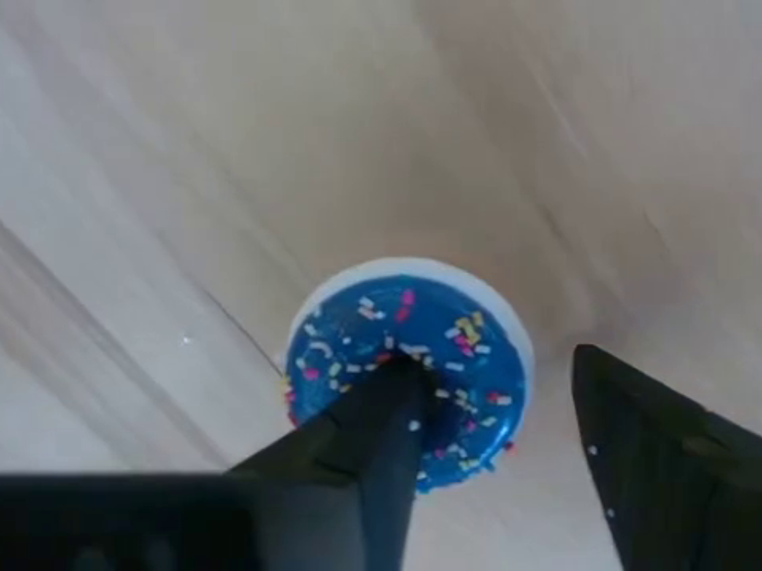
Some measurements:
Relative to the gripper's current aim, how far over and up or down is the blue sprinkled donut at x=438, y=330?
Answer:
Left: 1.4 centimeters, up: 2.0 centimeters.
